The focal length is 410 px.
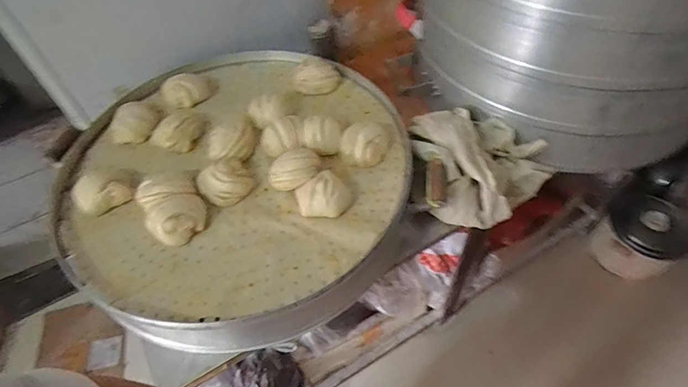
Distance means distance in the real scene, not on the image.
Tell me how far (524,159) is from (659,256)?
3.022 ft

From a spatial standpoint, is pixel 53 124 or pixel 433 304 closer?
pixel 433 304

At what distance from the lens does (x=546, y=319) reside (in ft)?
4.372

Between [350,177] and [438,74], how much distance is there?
324 mm

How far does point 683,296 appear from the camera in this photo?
131.3cm

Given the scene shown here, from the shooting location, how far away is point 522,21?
2.348 ft

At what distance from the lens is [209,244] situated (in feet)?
2.388

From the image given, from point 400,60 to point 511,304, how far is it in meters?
0.886

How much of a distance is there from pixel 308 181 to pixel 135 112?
466 millimetres

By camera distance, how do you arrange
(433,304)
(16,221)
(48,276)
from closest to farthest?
(433,304) → (48,276) → (16,221)

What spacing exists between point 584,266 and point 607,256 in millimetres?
78

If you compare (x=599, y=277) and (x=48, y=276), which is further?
(x=48, y=276)

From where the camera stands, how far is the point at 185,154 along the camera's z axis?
0.848 metres

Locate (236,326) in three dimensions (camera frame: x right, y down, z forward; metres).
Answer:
(-0.160, 0.198, 0.610)

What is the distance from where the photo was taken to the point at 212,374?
681 millimetres

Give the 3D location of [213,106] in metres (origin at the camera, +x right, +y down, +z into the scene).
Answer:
(-0.304, -0.203, 0.952)

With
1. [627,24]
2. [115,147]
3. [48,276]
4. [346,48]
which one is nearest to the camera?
[627,24]

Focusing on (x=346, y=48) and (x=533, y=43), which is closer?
(x=533, y=43)

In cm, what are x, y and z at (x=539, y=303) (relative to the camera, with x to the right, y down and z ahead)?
(65.1, 36.5, 135.7)

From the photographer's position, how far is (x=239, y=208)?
77.0 cm

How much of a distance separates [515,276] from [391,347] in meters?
0.509

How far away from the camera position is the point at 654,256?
1347 mm

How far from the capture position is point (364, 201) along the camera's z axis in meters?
0.775
